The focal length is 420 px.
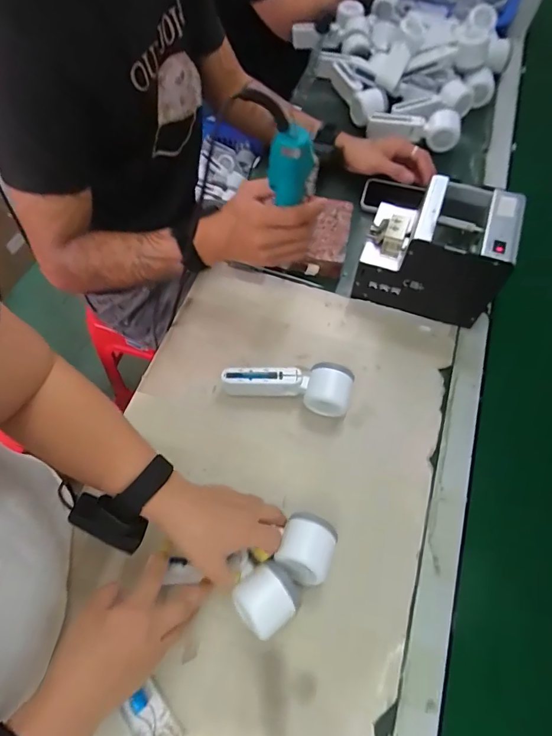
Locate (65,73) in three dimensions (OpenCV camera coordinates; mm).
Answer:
(-259, -362, 516)

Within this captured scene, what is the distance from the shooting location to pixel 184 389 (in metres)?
0.568

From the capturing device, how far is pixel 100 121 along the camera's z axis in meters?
0.553

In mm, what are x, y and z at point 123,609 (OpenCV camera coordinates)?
(-129, 204, 355)

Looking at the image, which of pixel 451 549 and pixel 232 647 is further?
pixel 451 549

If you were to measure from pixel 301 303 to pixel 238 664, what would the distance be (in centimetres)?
45.4

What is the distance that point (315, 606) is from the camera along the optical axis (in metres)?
0.455

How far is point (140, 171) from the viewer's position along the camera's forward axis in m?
0.590

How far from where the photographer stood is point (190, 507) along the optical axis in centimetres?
38.9

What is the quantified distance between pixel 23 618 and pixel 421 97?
930 millimetres

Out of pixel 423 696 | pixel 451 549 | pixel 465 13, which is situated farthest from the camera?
pixel 465 13

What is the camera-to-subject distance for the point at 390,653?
431mm

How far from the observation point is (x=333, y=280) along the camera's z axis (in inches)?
25.54

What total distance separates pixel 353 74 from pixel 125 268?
575 millimetres

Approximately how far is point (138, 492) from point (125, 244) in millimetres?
339

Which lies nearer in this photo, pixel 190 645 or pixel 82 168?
pixel 190 645

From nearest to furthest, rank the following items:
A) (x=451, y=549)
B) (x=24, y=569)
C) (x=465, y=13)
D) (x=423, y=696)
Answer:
(x=24, y=569) < (x=423, y=696) < (x=451, y=549) < (x=465, y=13)

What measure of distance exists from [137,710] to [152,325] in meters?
0.570

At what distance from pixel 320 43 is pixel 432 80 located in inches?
9.60

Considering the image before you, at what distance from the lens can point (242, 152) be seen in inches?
49.67

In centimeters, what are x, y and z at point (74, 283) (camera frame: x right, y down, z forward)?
(-29.2, -12.2, 60.9)

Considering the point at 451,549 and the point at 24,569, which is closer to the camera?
the point at 24,569

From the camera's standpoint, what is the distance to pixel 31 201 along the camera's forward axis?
53.2 centimetres
